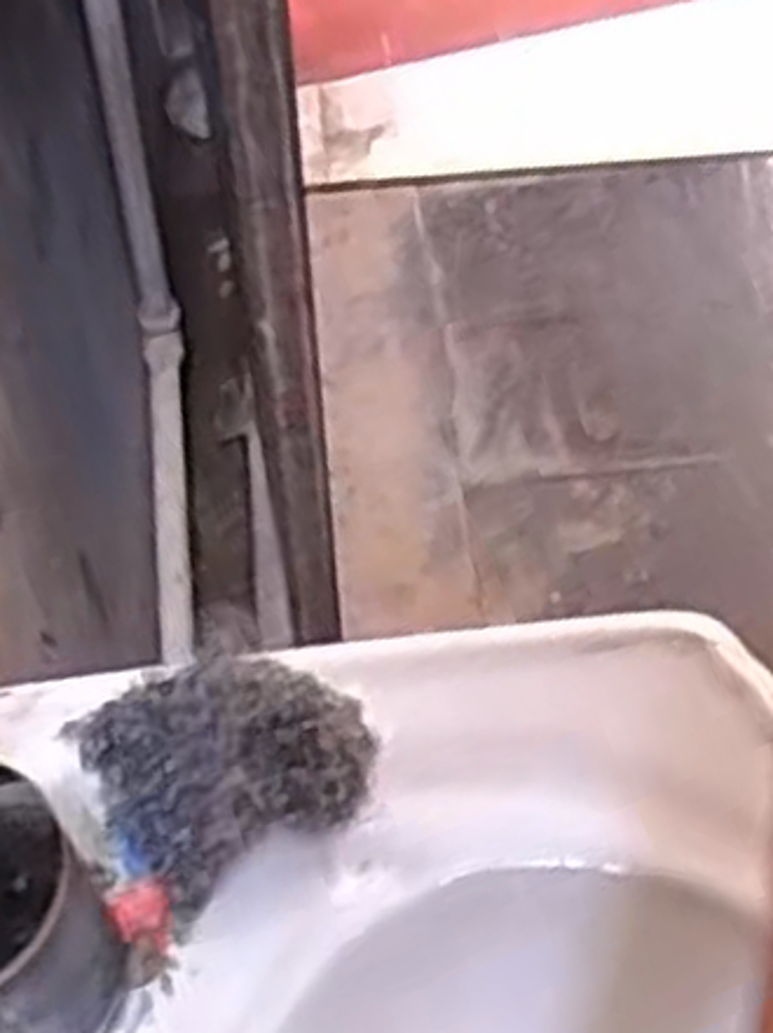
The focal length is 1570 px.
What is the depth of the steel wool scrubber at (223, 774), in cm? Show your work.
Edge pixels: (116, 863), (363, 709)
Actual span ~ 10.1 cm
Apparent span = sqrt((363 - 116)**2 + (863 - 709)**2) = 291 px
Depth = focal length * actual span / apparent span = 1570 * 10.1 / 291 = 54.5 cm
